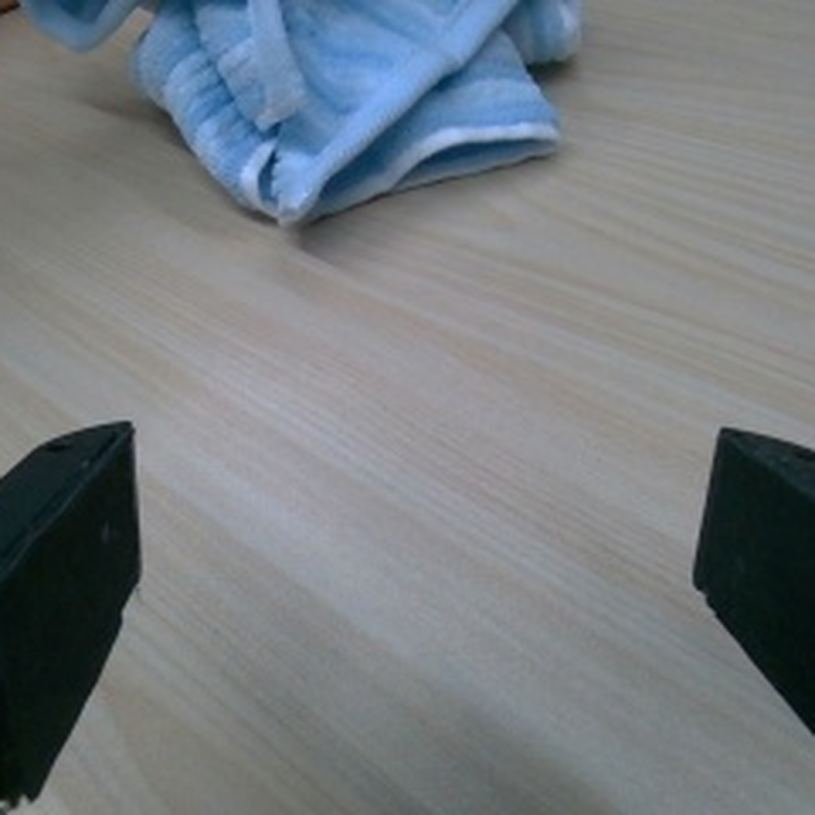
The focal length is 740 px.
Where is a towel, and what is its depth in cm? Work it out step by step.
Location: (337, 100)
Edge pixels: (168, 112), (551, 112)
Size in the image = 551 - 168 = 383 px
Physical size ≈ 12.6 cm
Depth = focal length · physical size / size in the image = 740 · 12.6 / 383 = 24.3 cm
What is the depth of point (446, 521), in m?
0.160
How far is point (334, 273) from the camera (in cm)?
22.0
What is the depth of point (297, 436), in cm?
18.0
